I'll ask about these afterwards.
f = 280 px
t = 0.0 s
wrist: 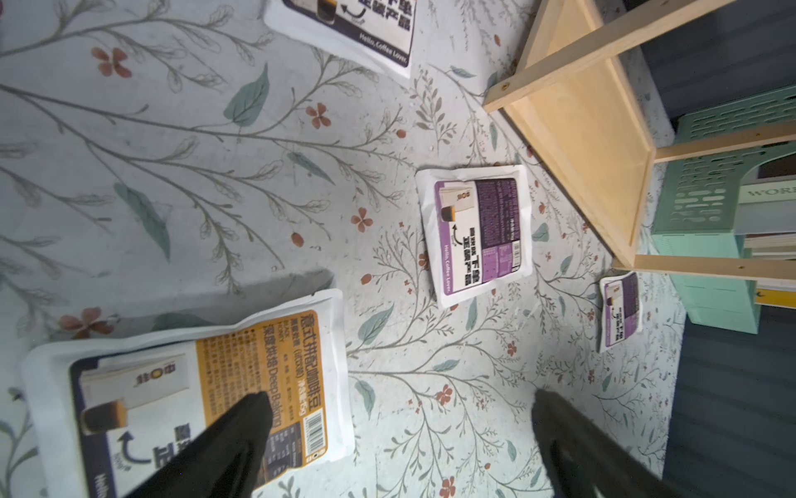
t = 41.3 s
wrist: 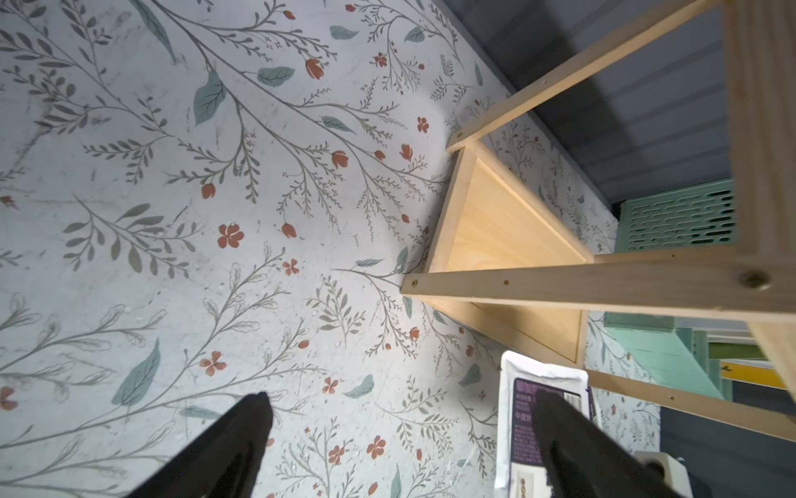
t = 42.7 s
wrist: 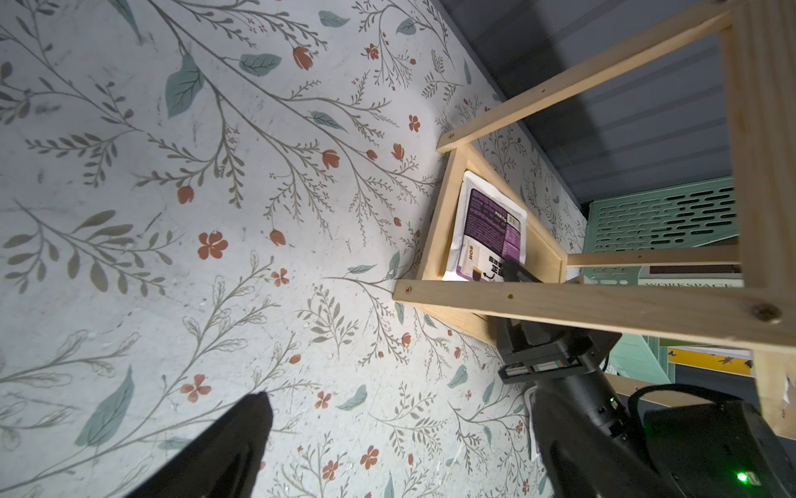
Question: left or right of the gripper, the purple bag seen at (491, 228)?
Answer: Right.

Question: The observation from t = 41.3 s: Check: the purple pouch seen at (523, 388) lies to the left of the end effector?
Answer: No.

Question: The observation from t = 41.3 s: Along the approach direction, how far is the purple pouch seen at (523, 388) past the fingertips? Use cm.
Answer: 9.3 centimetres.

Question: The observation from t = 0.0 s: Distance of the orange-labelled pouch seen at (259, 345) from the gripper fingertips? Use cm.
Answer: 8.2 centimetres.

